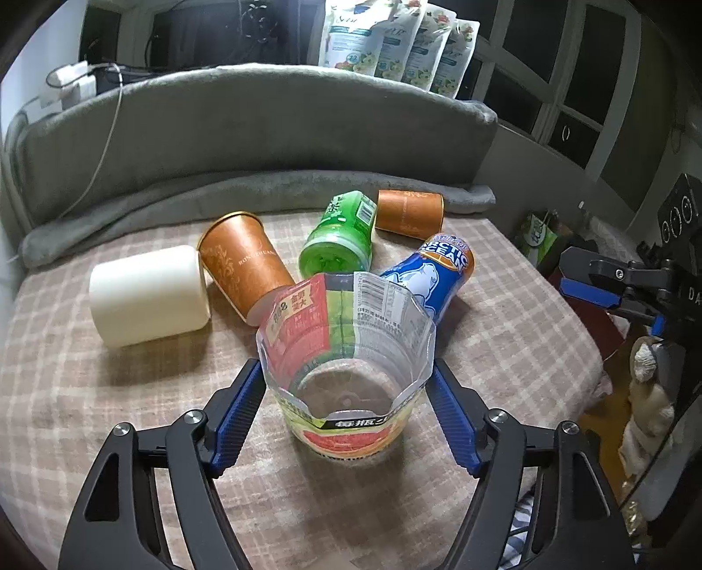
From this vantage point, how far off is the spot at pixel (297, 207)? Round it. Approx. 36 centimetres.
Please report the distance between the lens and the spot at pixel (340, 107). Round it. Approx. 31 centimetres.
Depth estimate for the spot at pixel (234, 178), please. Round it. Approx. 31 centimetres.
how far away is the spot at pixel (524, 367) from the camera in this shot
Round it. Approx. 24 centimetres.
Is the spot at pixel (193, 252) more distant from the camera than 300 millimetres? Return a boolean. False
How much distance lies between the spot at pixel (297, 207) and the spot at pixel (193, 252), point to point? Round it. Approx. 20 centimetres.
